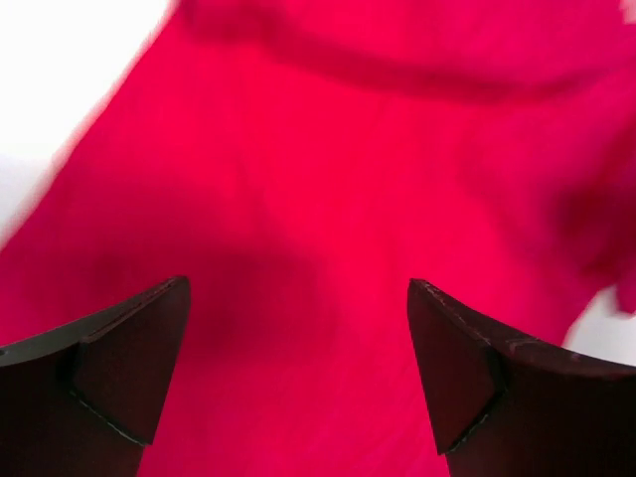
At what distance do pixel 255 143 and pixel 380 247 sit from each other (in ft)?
0.354

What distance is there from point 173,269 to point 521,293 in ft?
0.941

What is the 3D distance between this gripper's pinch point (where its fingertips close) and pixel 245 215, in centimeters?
9.5

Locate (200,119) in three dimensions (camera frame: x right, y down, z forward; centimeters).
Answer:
(-6.1, -6.8, 21.5)

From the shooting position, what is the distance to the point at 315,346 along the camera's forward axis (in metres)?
0.262

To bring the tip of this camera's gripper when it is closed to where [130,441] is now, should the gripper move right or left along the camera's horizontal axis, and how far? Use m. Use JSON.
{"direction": "left", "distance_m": 0.043}

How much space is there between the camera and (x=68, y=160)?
0.650ft

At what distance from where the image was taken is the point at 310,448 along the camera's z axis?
0.930 ft

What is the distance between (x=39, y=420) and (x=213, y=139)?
6.88 inches

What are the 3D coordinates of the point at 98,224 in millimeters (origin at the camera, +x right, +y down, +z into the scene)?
(-114, -10, 209)

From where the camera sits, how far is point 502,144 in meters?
0.294

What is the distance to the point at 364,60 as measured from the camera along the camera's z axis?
9.39 inches

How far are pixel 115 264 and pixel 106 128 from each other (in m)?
0.073

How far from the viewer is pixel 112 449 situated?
94mm

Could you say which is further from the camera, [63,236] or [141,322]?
[63,236]

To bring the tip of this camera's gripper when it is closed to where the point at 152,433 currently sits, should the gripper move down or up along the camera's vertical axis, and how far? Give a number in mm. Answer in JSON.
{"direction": "down", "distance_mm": 42}

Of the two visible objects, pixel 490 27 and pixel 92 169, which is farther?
pixel 490 27

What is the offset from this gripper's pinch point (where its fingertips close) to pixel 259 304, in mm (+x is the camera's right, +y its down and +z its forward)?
(-27, 23, 97)

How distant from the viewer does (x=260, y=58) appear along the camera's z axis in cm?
22.0

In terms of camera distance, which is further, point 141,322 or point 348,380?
point 348,380

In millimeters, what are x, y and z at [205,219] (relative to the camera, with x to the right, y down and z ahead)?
(-61, -13, 226)

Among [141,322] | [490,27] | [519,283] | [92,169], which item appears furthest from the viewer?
[519,283]

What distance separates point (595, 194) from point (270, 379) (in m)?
0.320

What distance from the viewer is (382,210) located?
26.5cm

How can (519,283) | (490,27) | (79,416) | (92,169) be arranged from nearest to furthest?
(79,416)
(92,169)
(490,27)
(519,283)

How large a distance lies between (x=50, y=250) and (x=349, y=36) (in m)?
0.206

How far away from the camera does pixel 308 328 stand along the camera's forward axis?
25.7 cm
